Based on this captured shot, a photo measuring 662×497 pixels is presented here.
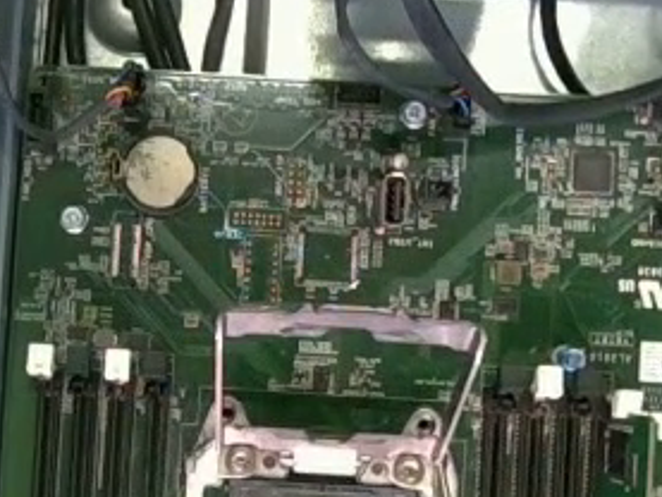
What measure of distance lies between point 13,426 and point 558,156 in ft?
0.567

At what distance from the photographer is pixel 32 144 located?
10.49 inches

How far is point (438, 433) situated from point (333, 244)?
2.39 inches

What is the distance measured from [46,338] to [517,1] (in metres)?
0.173

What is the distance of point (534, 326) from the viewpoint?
10.79 inches

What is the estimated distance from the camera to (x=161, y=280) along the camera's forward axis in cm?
26.6

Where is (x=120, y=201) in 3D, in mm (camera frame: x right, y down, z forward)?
(-60, -13, 267)

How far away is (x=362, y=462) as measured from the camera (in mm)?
258

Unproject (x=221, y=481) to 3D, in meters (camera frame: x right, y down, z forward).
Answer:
(-0.031, 0.065, 0.259)

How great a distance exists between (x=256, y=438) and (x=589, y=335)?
3.90 inches

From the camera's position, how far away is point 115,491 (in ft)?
0.841

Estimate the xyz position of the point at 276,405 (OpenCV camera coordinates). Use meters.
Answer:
(-0.016, 0.044, 0.265)

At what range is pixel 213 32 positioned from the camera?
289 millimetres

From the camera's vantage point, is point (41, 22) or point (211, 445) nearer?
point (211, 445)

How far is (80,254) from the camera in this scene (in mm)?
265

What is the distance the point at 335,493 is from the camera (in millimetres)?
261

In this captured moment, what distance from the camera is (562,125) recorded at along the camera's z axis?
0.281 metres

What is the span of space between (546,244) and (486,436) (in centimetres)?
5.7

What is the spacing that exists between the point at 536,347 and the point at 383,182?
6.5cm
